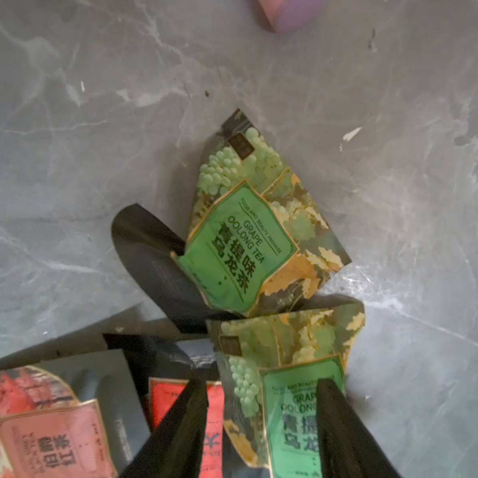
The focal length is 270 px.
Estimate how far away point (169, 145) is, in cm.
10.8
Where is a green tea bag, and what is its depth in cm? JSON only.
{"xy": [263, 253], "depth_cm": 10.7}
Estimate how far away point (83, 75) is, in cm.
10.2
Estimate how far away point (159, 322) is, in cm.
12.2
